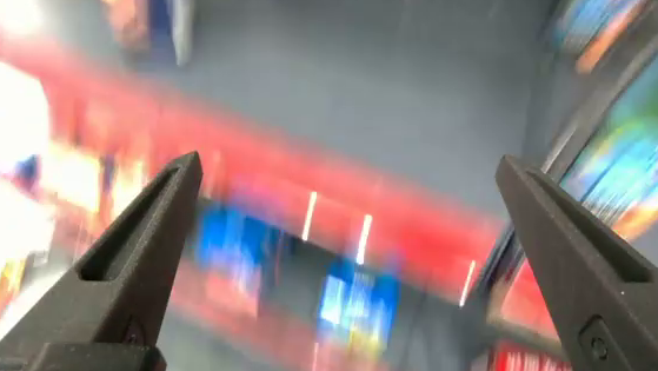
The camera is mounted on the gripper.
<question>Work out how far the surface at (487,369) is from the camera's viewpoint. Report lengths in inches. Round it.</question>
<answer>19 in.</answer>
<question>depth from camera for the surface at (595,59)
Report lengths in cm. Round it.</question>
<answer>35 cm.</answer>
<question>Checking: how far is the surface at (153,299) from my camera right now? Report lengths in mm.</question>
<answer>89 mm.</answer>
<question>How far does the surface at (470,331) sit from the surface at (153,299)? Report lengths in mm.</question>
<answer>594 mm.</answer>
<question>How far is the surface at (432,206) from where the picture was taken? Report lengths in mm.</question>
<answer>256 mm.</answer>
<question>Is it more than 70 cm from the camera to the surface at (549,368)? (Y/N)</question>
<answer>N.</answer>
